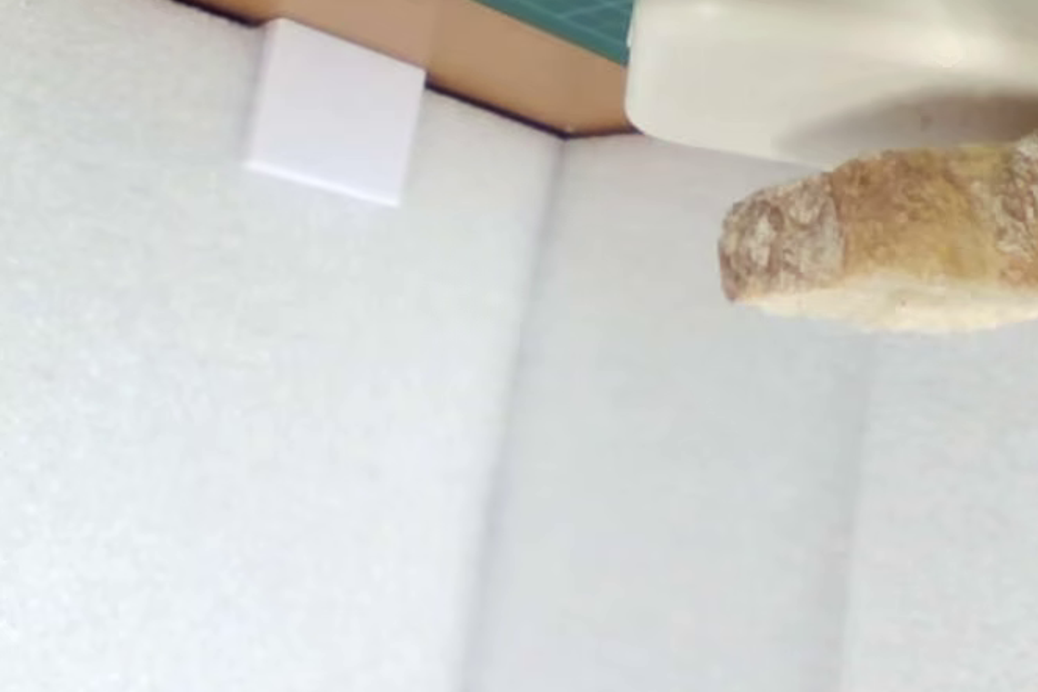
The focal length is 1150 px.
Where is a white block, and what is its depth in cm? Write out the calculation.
Location: (338, 97)
Opposite edges: (257, 92), (413, 133)
Size in pixels = √((413 − 257)² + (133 − 92)²) = 161 px
Real size ≈ 7.9 cm
Depth = focal length × real size ÷ size in pixels = 1150 × 7.9 ÷ 161 = 56.4 cm
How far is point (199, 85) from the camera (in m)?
0.518
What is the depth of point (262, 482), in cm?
53.8
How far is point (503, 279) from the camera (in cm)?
62.7
